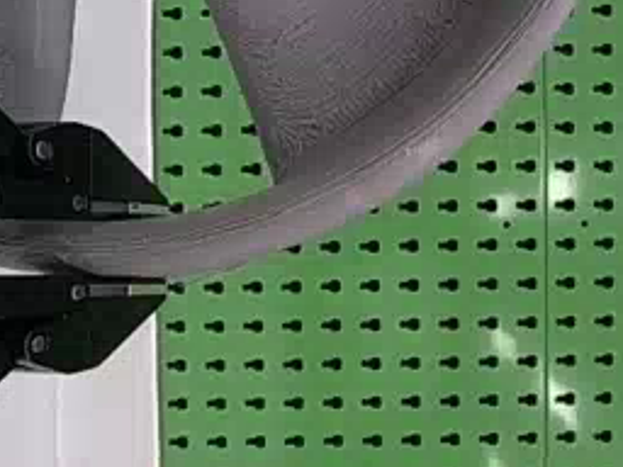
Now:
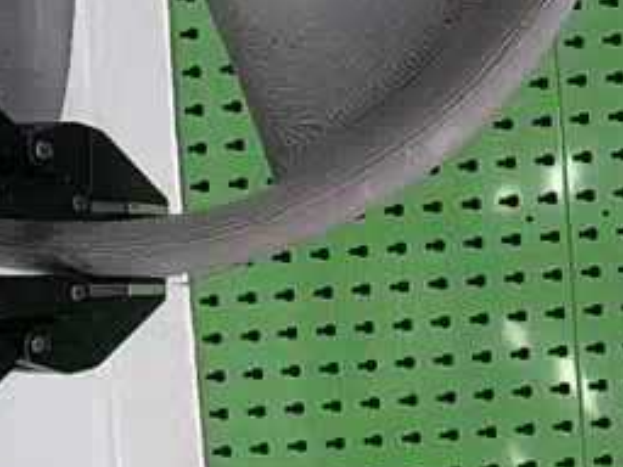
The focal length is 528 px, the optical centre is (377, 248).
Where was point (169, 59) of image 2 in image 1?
[149, 37]
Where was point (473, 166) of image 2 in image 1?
[452, 167]
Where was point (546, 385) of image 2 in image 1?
[513, 395]
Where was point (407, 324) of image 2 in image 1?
[375, 324]
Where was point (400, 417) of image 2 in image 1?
[362, 418]
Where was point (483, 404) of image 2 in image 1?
[448, 411]
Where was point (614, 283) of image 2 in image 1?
[588, 295]
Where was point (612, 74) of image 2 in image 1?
[600, 84]
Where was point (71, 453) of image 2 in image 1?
[5, 436]
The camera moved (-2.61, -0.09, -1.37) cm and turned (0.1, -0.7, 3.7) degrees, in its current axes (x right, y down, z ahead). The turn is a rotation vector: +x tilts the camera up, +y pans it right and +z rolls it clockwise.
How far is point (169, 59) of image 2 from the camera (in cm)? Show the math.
In image 1: (149, 37)
Lens distortion: small
Corrected for the turn = (149, 37) rotated by (-0.1, 0.7, -3.7) degrees = (144, 54)
Disparity in x = 144 - 169 = -25 px
Pixels from centre = 144 - 377 = -233 px
Depth = (focal length * move right - pixels from centre * move ahead) / disparity = (528 * (-2.61) - (-233) * (-1.37)) / (-25) = (-1378.08 - 319.21) / (-25) = -1697.29 / (-25) = 67.9 cm
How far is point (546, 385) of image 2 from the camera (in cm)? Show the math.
In image 1: (513, 395)
Lens distortion: small
Corrected for the turn = (513, 395) rotated by (-0.1, 0.7, -3.7) degrees = (529, 387)
Disparity in x = 529 - 546 = -17 px
Pixels from centre = 529 - 377 = 152 px
Depth = (focal length * move right - pixels from centre * move ahead) / disparity = (528 * (-2.61) - 152 * (-1.37)) / (-17) = (-1378.08 - (-208.24)) / (-17) = -1169.84 / (-17) = 68.8 cm
